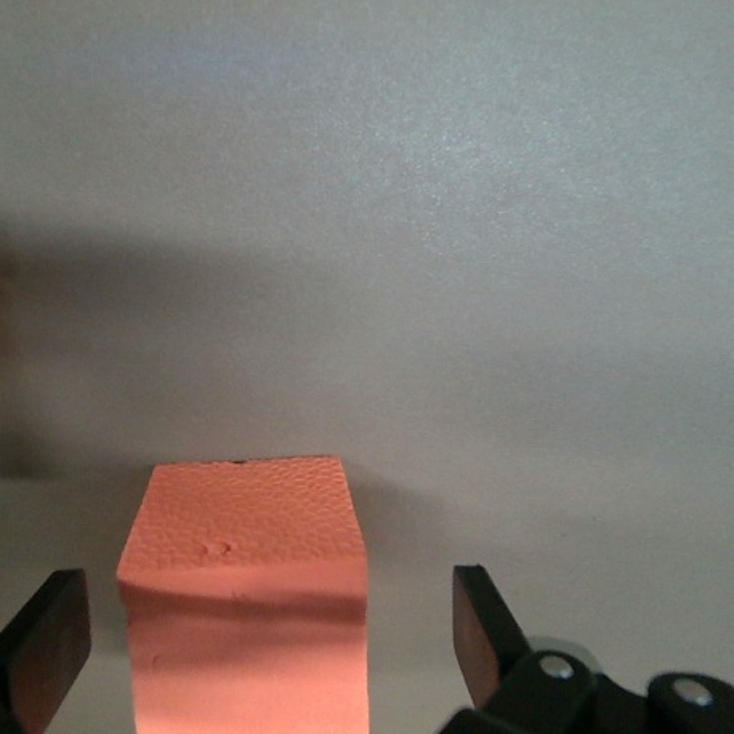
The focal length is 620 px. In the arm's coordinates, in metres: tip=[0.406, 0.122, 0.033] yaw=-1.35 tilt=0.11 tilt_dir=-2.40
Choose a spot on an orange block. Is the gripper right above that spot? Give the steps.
Orange block: pixel (242, 569)
Going straight down, the gripper lands at: (272, 577)
Offset right in the image ~ -0.007 m
Offset up in the image ~ 0.013 m
Image right, in the arm's axes = (cos(yaw), sin(yaw)) = (cos(-1.35), sin(-1.35)) = (0.219, -0.976)
Image up, in the arm's axes = (-sin(yaw), cos(yaw)) = (0.976, 0.219)
Move = offset right * image right + offset up * image up = -0.007 * (0.219, -0.976) + 0.013 * (0.976, 0.219) = (0.011, 0.010) m
New position = tip + move = (0.406, 0.122) + (0.011, 0.010) = (0.417, 0.132) m
Length of the move = sqrt(0.011**2 + 0.010**2) = 0.015 m
Lined up (within 0.02 m)? 0.015 < 0.02, so yes
